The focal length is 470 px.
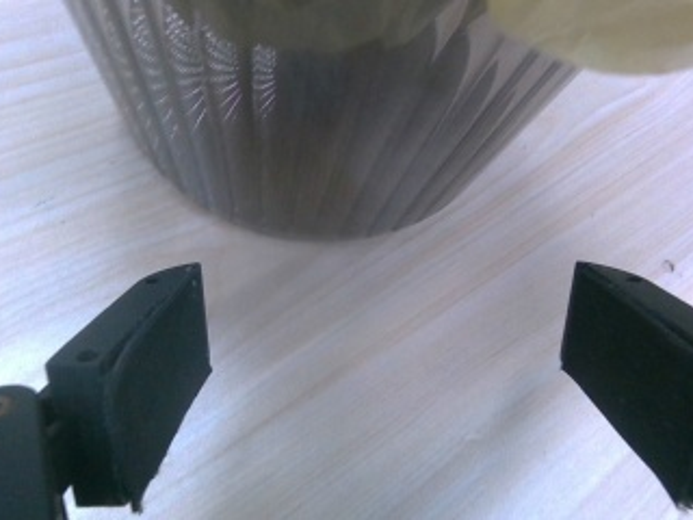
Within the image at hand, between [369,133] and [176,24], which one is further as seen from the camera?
[369,133]

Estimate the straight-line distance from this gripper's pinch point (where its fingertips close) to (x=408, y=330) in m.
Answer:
0.071

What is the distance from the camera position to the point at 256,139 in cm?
12.8

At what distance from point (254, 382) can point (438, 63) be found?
0.116 meters

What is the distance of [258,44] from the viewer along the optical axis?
9.9 centimetres

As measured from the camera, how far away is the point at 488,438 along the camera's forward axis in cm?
17.0

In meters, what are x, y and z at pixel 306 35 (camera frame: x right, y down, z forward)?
(-0.008, -0.046, 0.095)

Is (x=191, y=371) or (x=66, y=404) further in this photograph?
(x=191, y=371)

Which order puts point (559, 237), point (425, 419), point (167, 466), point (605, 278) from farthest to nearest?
point (559, 237) → point (425, 419) → point (167, 466) → point (605, 278)

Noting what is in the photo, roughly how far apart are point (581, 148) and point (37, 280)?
0.243 metres

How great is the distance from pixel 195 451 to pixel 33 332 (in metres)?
0.067

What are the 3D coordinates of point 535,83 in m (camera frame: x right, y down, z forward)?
(0.047, -0.044, 0.118)

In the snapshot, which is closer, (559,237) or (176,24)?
(176,24)

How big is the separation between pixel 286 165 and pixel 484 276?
0.329 ft

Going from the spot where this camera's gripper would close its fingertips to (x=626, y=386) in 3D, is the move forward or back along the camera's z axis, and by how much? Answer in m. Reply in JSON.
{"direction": "back", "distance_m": 0.031}

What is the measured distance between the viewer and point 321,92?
10.9 centimetres

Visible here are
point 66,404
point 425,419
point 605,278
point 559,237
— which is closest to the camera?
point 66,404

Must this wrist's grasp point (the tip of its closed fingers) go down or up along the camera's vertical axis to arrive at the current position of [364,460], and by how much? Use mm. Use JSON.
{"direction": "down", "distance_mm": 61}

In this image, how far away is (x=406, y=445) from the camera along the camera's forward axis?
16.4 centimetres

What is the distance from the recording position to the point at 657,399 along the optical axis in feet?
0.250

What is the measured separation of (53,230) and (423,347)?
14.3 cm

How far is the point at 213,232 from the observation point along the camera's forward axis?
17.9cm

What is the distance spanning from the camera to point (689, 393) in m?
0.069

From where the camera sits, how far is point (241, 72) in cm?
10.7

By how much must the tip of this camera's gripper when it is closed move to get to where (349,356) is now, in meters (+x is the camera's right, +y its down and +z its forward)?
(-0.007, 0.028, 0.058)

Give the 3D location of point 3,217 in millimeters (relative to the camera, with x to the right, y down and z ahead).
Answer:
(-123, -15, 166)

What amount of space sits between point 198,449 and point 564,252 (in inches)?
6.60
